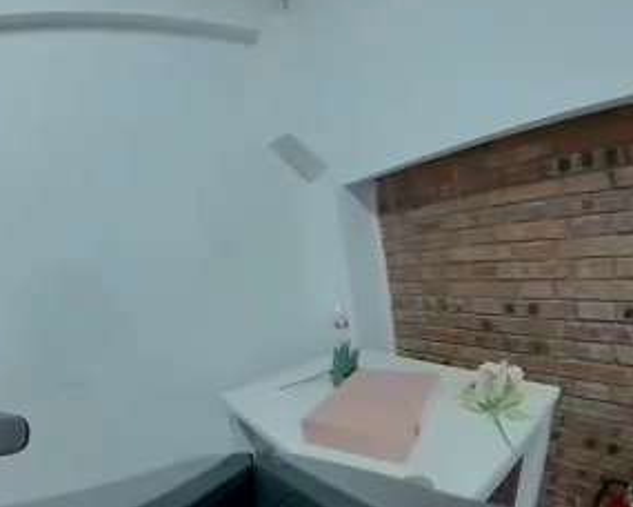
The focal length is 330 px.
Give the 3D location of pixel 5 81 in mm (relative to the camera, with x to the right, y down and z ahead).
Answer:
(-984, -614, 772)

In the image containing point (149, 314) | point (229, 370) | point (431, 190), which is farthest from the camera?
point (431, 190)

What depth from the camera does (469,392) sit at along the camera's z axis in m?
0.791

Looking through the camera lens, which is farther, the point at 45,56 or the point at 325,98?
the point at 325,98

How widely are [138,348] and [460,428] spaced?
95.1 cm

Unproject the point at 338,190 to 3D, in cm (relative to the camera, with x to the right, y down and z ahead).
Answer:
(9.2, -25.6, 138.0)

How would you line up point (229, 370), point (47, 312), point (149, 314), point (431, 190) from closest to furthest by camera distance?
point (47, 312) → point (149, 314) → point (229, 370) → point (431, 190)

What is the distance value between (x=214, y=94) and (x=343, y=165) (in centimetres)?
58.6

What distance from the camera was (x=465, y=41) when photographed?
91.3 cm

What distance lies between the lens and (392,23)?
42.79 inches

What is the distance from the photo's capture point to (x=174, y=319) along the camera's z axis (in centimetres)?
104.9

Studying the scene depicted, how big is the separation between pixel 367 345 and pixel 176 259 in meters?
0.845

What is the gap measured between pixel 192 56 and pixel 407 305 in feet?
4.393

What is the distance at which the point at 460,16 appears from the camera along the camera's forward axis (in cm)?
90.5

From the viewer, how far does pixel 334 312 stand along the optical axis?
1.355 metres

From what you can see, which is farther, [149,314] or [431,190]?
[431,190]

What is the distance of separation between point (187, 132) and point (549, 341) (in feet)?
4.633

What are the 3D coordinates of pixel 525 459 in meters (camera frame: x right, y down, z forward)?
(0.591, 0.531, 0.778)

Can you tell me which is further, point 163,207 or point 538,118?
point 163,207

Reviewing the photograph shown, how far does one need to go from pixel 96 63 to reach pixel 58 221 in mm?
602

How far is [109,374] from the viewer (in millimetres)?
894

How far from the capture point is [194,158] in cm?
117.0

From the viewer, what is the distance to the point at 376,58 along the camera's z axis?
45.87 inches
